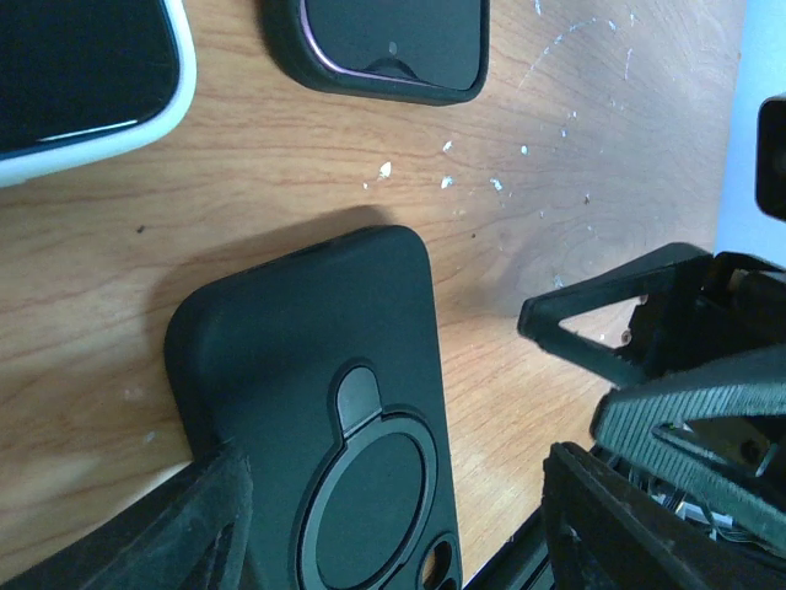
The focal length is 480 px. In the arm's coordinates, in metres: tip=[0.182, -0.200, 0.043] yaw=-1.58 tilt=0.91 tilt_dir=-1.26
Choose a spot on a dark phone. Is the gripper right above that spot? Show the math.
Dark phone: pixel (86, 62)
Spot straight below the gripper: (310, 435)
Offset right in the picture ~ -0.040 m
Offset up in the picture ~ 0.073 m
Picture right, in the arm's axes = (cos(yaw), sin(yaw)) = (cos(-1.58), sin(-1.58)) = (-0.009, -1.000)
Picture up, in the arm's axes = (-sin(yaw), cos(yaw)) = (1.000, -0.009)
Move = offset right * picture right + offset up * picture up = -0.040 * (-0.009, -1.000) + 0.073 * (1.000, -0.009) = (0.073, 0.039) m
New position = tip + move = (0.182, -0.200) + (0.073, 0.039) = (0.255, -0.161) m
Distance to move = sqrt(0.073**2 + 0.039**2) = 0.083 m
Lined up (within 0.02 m)? 0.083 >= 0.02, so no
